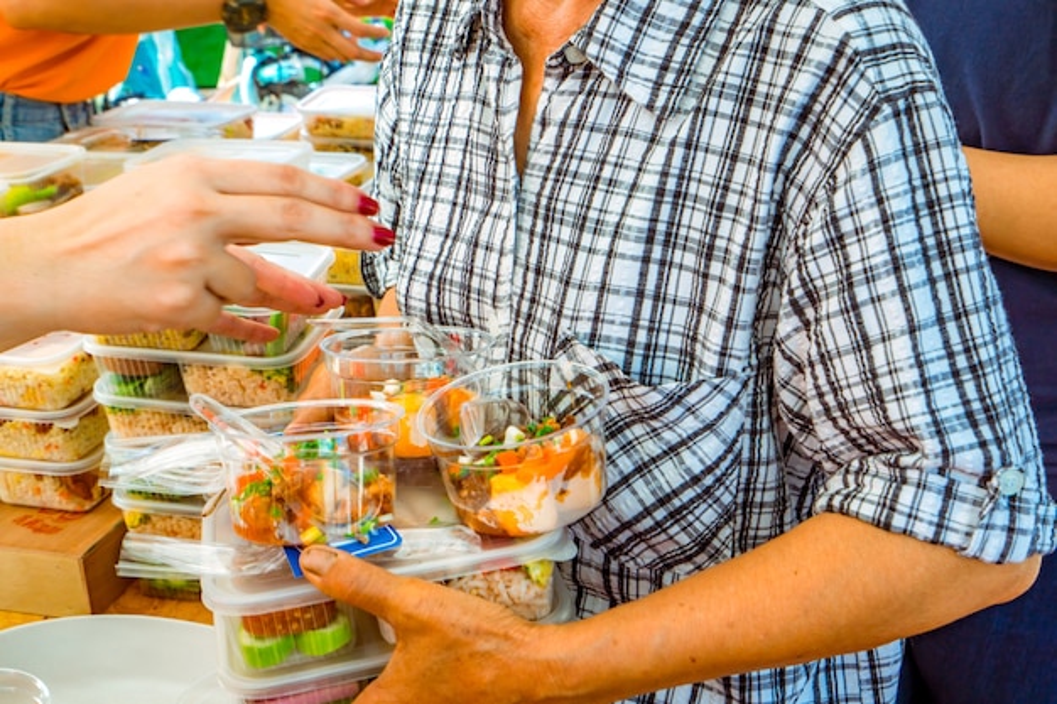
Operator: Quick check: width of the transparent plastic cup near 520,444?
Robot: 88 millimeters.
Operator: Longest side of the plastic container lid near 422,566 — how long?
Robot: 191 millimeters.
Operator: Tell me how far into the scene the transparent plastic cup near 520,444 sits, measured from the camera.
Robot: 777 millimeters.
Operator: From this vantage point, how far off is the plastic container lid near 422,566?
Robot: 798 millimeters.
